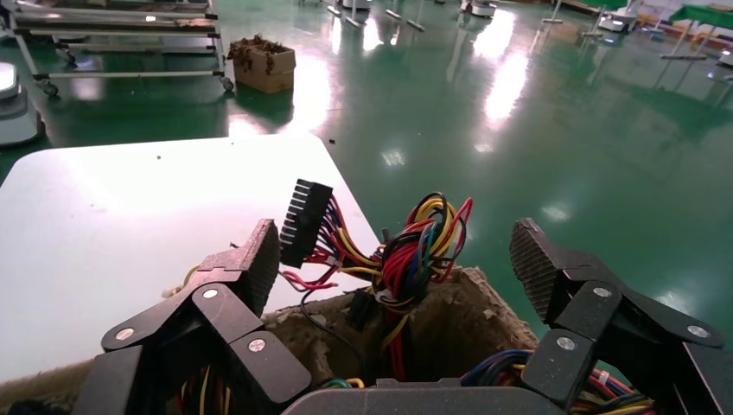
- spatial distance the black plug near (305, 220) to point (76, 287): 0.4 metres
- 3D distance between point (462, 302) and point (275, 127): 2.3 metres
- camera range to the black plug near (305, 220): 0.2 metres
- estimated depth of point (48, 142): 1.9 metres
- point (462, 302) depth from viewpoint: 0.2 metres
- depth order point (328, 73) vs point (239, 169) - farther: point (328, 73)
